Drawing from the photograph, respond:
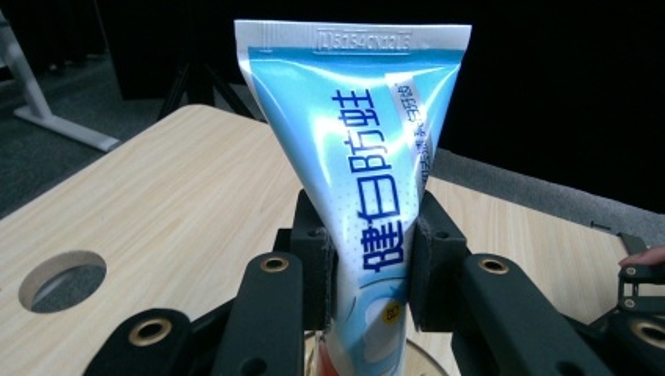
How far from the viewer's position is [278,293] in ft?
0.206

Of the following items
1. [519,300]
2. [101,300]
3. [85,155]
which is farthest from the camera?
[85,155]

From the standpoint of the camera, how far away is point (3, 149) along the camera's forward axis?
130.2cm

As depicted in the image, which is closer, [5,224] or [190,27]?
[5,224]

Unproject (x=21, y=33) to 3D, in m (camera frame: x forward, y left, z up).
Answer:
(1.616, 1.485, 0.738)

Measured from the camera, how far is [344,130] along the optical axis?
0.086m

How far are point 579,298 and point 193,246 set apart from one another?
1.041 feet

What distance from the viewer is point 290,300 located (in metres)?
0.061

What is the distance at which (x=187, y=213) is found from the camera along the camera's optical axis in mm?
291

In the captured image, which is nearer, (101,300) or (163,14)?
(101,300)

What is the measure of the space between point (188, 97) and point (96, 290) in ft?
4.422

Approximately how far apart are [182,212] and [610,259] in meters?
0.394

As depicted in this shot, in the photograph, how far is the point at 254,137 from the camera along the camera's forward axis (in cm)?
38.7

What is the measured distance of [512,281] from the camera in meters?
0.066

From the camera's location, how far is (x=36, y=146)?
1.339 meters

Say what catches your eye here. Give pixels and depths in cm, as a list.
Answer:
- toothpaste tube (356, 179): 8.4 cm

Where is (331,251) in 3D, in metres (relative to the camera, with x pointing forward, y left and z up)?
(0.081, 0.000, -0.015)

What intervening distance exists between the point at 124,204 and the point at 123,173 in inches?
1.72
